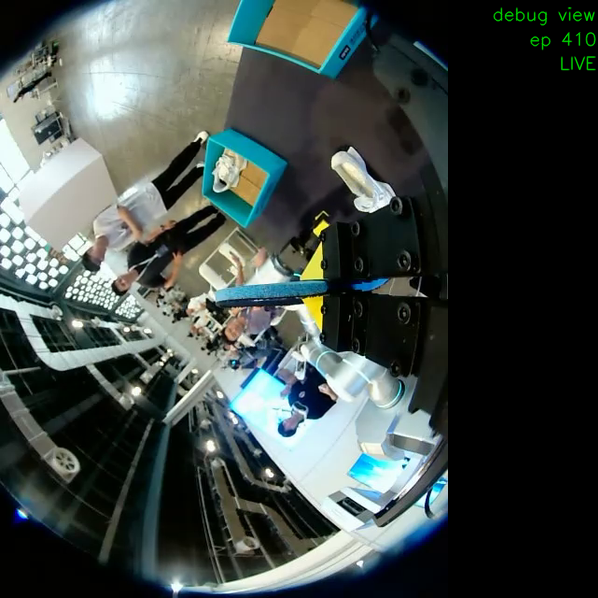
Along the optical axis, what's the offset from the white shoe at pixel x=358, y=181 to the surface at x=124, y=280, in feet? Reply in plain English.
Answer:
Taking the white shoe at pixel x=358, y=181 as the reference, the surface at x=124, y=280 is farther away by 4.2ft.
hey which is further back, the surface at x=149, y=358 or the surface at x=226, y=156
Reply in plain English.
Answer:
When the surface at x=149, y=358 and the surface at x=226, y=156 are compared by camera distance, the farther is the surface at x=149, y=358.
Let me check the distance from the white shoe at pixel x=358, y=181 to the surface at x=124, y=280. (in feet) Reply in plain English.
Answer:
A string stretched from the white shoe at pixel x=358, y=181 to the surface at x=124, y=280 would measure 6.5ft.
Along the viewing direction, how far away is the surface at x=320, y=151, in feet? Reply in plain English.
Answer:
The camera is separated from the surface at x=320, y=151 by 1.7ft.
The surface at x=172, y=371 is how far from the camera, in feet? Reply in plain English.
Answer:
The image puts the surface at x=172, y=371 at a depth of 20.5ft.
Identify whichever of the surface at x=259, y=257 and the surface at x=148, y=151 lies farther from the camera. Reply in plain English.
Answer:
Between the surface at x=148, y=151 and the surface at x=259, y=257, the one that lies farther from the camera is the surface at x=148, y=151.
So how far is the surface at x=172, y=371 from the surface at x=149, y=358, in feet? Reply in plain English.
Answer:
The 3D distance between the surface at x=172, y=371 and the surface at x=149, y=358 comes to 3.0ft.
